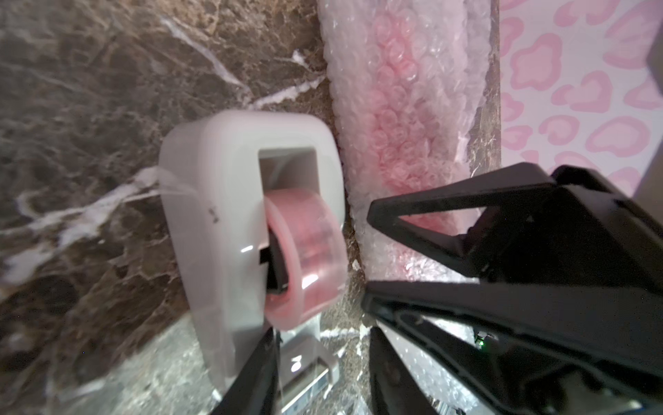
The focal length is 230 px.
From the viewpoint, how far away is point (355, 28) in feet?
0.380

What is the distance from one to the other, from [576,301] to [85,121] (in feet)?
0.523

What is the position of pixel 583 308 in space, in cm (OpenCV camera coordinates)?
(7.1, 2.6, 6.4)

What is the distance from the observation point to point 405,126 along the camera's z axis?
0.125 m

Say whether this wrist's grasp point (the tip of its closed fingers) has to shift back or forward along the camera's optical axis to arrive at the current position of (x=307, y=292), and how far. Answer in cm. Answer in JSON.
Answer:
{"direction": "back", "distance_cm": 2.7}

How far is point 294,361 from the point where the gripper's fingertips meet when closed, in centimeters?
1.6

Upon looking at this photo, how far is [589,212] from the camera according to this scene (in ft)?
0.282

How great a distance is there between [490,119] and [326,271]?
47.4 cm

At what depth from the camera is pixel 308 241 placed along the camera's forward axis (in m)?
0.070

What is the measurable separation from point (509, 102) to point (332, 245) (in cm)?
62.1

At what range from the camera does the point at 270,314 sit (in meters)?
0.077

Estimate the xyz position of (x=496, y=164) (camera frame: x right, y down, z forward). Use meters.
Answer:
(0.337, -0.078, 0.453)

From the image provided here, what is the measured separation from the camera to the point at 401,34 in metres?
0.114

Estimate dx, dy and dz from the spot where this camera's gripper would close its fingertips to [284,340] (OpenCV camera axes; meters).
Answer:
(-0.017, 0.004, 0.007)

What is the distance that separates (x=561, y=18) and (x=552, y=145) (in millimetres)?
214

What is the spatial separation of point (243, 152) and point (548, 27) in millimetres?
625

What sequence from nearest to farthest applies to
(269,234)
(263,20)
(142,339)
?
(269,234) → (142,339) → (263,20)

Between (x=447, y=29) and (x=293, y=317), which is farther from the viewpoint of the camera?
(x=447, y=29)

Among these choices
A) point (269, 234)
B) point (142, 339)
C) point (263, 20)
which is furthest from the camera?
point (263, 20)

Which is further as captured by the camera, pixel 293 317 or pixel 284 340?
pixel 284 340

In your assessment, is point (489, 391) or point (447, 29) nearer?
point (489, 391)

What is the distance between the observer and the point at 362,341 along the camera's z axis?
194 mm

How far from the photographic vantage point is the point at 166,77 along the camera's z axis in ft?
0.298

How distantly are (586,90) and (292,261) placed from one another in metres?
0.640

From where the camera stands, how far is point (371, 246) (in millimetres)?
160

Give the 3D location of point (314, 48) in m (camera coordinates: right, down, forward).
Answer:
(-0.006, -0.088, 0.138)

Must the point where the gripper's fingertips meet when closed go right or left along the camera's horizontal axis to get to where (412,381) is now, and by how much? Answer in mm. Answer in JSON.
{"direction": "right", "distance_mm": 25}
